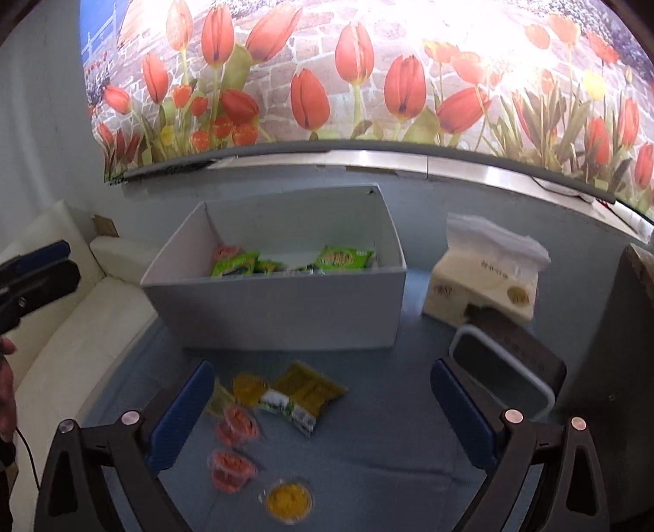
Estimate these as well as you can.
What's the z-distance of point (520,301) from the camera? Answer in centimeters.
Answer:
Looking through the camera, point (520,301) is about 23.7 cm away.
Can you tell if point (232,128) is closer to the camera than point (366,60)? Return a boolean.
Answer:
false
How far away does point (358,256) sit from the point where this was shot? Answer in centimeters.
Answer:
The range from the camera to point (358,256) is 39.0 cm.
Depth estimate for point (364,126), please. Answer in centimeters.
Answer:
Relative to the camera, point (364,126) sits at a depth of 35.1 cm.
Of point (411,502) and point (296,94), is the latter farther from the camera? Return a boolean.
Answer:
true
